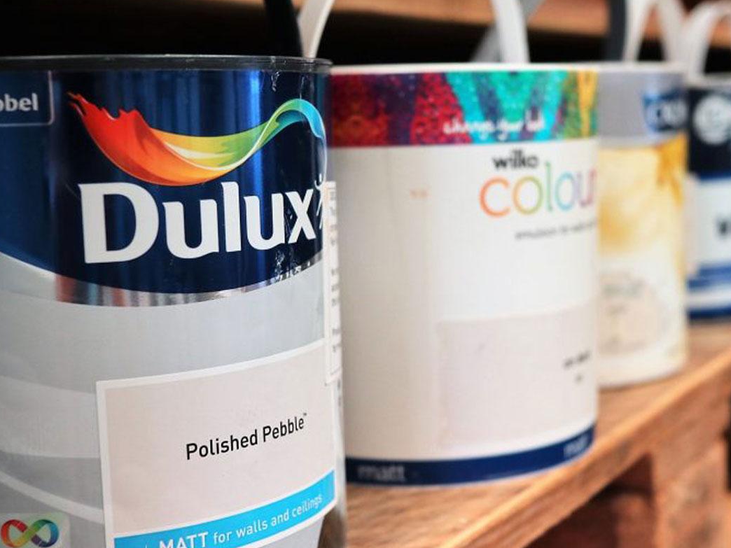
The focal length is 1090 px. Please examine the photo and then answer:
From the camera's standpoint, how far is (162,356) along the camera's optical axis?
0.42m

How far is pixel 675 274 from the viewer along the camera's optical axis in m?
0.89

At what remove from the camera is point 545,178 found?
635 mm

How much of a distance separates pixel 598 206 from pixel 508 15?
0.21 metres

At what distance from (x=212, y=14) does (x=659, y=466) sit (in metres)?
0.48

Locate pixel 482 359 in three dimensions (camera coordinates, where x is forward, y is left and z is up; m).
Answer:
(0.63, -0.07, -0.05)

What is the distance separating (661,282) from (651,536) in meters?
0.20

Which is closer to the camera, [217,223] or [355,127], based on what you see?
[217,223]

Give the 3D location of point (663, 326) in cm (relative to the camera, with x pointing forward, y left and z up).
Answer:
(89, -24, -4)

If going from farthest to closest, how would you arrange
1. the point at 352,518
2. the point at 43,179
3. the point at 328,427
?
the point at 352,518 → the point at 328,427 → the point at 43,179

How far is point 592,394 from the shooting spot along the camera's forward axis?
0.70 metres

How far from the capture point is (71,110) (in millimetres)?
405

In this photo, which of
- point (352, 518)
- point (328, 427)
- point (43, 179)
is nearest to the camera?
point (43, 179)

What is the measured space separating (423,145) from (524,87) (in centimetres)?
7

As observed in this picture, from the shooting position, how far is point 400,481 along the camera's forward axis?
645 mm

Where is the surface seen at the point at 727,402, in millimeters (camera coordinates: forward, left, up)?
(1012, -333, -118)

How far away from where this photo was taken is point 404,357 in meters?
0.63

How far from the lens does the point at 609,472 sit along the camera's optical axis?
2.42 ft

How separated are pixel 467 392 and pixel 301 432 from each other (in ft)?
0.56

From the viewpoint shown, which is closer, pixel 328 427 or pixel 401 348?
pixel 328 427

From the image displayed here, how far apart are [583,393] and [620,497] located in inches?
7.3

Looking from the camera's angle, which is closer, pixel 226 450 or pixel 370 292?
pixel 226 450

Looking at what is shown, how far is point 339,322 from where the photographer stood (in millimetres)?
576
